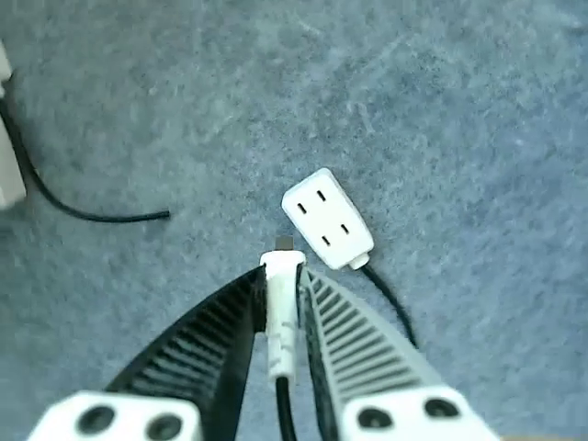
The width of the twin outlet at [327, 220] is 3.1 cm.
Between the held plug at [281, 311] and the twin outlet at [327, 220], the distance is 9.1 cm.
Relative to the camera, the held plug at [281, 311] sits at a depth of 13.3 cm.
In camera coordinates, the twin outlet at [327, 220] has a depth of 21.6 cm.
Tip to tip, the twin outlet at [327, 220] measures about 5.9 cm.
